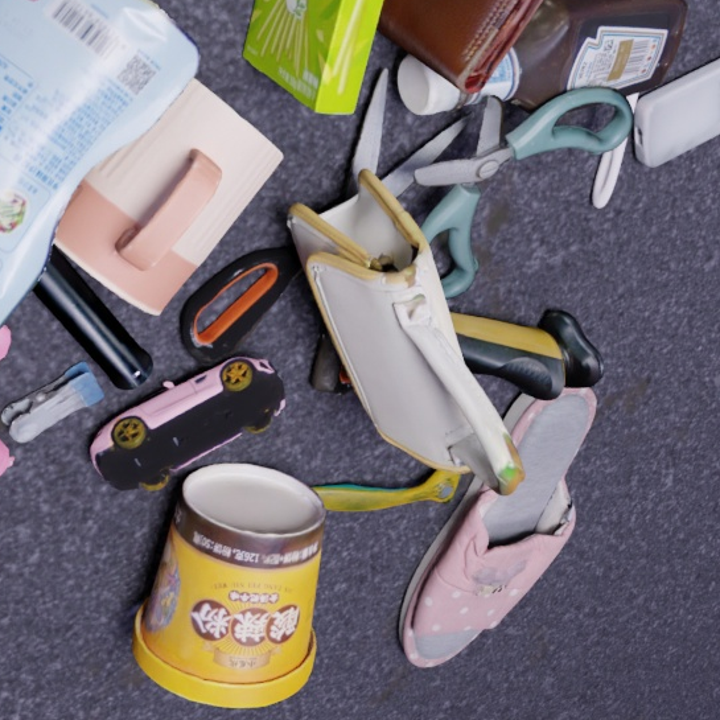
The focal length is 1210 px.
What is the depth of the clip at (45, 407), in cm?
68.9
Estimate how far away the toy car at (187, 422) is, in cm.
73.2
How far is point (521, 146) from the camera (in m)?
0.76
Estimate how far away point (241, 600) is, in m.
0.72
